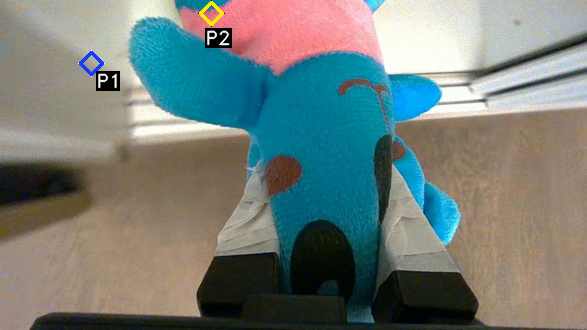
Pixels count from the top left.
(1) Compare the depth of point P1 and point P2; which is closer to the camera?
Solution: point P2
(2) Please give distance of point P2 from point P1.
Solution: approx. 416 mm
